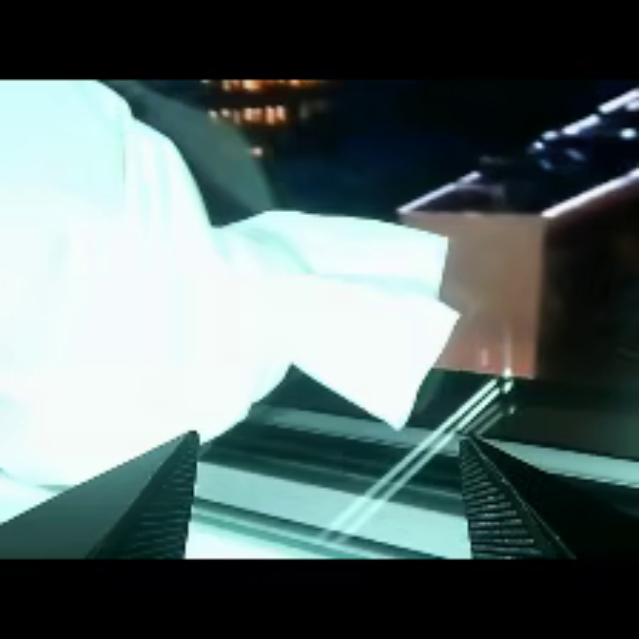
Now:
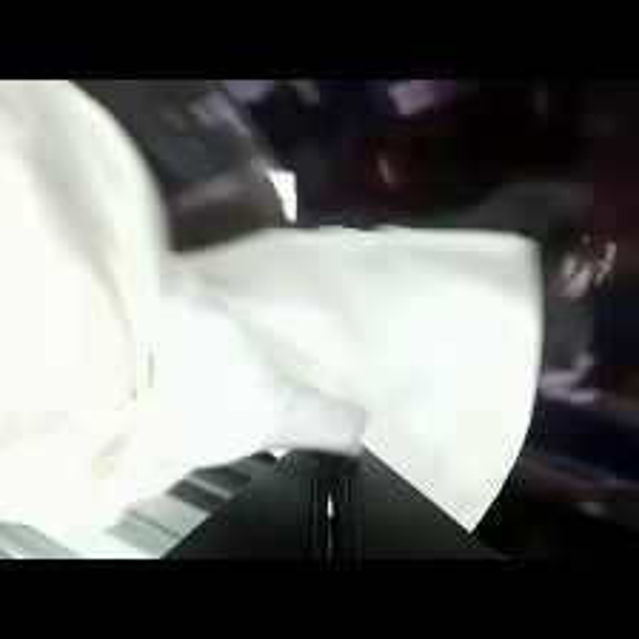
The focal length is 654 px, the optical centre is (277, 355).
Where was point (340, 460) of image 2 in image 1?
on the gripper
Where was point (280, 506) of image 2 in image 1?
on the gripper
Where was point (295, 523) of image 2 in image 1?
on the gripper
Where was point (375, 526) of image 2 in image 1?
on the gripper
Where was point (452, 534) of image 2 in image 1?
on the gripper
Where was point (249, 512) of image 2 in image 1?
on the gripper
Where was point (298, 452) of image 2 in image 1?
on the gripper
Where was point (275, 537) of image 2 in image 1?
on the gripper
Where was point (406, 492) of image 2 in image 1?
on the gripper
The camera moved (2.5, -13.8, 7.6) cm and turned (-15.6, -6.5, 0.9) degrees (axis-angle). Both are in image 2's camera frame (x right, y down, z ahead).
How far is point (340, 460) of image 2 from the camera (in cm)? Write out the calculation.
In image 1: it moves with the camera, so can't triangulate
Depth ≈ 14.3 cm
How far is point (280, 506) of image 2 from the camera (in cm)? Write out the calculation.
In image 1: it moves with the camera, so can't triangulate
Depth ≈ 11.8 cm
